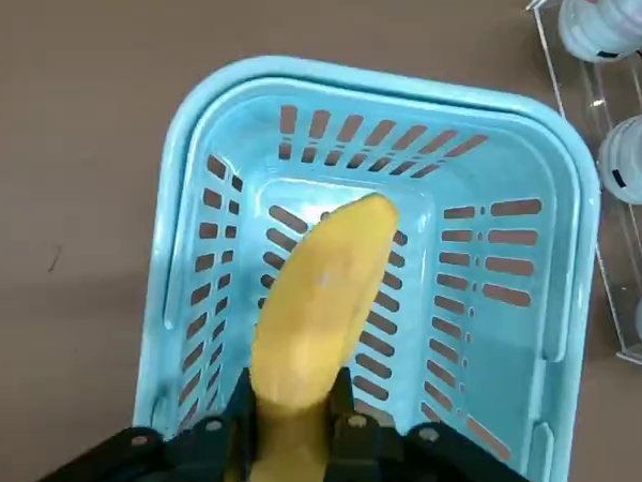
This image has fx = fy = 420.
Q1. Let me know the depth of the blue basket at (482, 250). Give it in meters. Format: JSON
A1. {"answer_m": 0.264}

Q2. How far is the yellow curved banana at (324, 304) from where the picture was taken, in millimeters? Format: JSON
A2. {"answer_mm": 135}

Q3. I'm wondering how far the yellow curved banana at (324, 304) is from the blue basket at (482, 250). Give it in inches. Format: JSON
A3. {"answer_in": 6.5}

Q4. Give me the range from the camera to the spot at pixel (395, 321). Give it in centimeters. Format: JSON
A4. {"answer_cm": 33.6}

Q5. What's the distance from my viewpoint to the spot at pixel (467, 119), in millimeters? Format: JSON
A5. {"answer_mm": 192}

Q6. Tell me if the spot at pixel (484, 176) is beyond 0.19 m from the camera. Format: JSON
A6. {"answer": true}

